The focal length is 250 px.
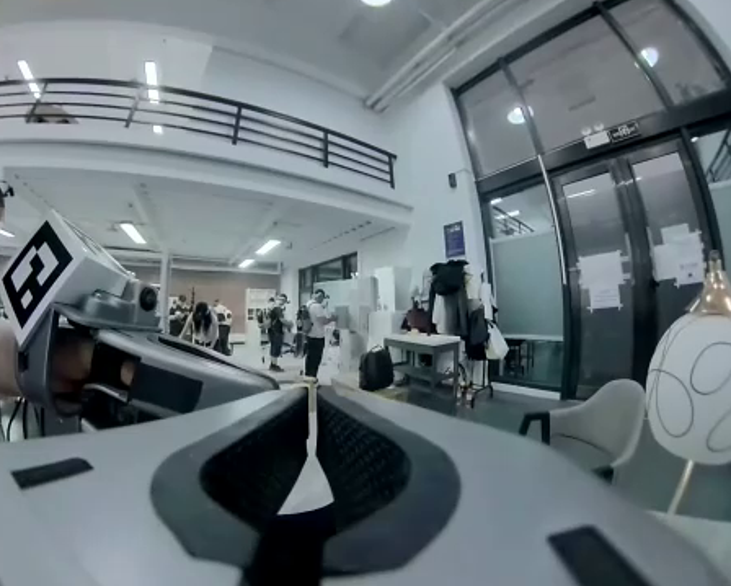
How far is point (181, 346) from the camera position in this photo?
15.2 cm

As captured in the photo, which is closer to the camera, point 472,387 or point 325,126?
point 472,387

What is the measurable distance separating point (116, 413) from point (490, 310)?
285.9cm

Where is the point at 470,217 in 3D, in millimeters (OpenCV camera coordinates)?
(1340, -909, 2977)

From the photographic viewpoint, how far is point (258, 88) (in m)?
2.55

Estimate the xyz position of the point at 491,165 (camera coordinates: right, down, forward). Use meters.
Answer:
(1.761, -1.650, 2.991)

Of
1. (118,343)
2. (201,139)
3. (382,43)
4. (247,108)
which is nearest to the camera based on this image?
(118,343)

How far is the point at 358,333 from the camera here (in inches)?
159.79

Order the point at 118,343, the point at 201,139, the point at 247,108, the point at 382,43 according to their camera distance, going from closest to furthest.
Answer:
the point at 118,343
the point at 201,139
the point at 247,108
the point at 382,43

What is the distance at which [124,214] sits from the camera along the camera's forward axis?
259.0cm

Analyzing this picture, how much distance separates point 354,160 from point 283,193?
1.43 m

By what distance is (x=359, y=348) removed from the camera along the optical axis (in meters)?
4.01

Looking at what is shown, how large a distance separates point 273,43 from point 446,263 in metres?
4.10

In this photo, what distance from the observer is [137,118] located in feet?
5.22

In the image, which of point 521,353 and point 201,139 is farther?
point 521,353

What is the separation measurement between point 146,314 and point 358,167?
3829mm

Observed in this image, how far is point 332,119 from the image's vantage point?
3.27 metres

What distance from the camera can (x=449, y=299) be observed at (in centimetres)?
286.0

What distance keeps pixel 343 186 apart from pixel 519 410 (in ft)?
10.38

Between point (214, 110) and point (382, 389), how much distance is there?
144.43 inches

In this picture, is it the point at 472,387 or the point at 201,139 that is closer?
the point at 201,139

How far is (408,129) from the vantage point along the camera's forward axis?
11.987ft

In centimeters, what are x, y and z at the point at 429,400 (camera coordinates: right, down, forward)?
(66.7, 107.9, 243.7)
